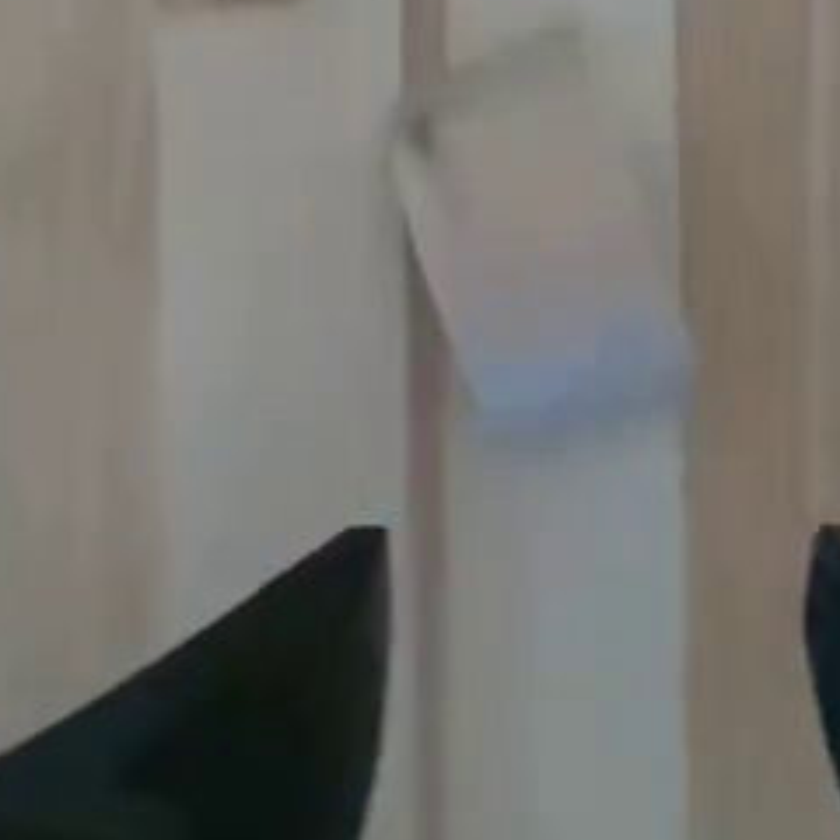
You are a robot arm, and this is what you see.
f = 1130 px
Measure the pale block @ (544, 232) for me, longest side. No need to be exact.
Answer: about 6 cm
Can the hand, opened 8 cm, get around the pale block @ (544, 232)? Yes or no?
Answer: yes
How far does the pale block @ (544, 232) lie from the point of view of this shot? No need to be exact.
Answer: about 18 cm
